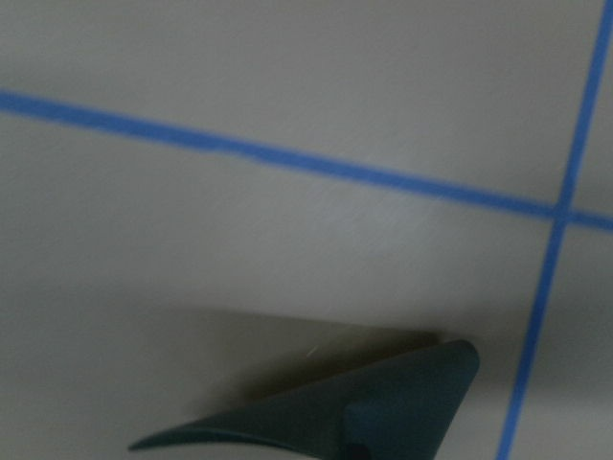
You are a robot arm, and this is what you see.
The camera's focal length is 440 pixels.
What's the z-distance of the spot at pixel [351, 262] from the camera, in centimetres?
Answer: In camera coordinates, the spot at pixel [351, 262] has a depth of 25.4 centimetres.
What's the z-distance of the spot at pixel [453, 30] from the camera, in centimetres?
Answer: In camera coordinates, the spot at pixel [453, 30] has a depth of 24.9 centimetres.
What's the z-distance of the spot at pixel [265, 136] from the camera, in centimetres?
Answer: In camera coordinates, the spot at pixel [265, 136] has a depth of 23.2 centimetres.
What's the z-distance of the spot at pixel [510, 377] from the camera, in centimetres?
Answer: In camera coordinates, the spot at pixel [510, 377] has a depth of 29.2 centimetres.
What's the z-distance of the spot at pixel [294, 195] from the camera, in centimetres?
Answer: In camera coordinates, the spot at pixel [294, 195] has a depth of 24.0 centimetres.
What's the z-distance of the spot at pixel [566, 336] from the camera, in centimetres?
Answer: In camera coordinates, the spot at pixel [566, 336] has a depth of 29.9 centimetres.
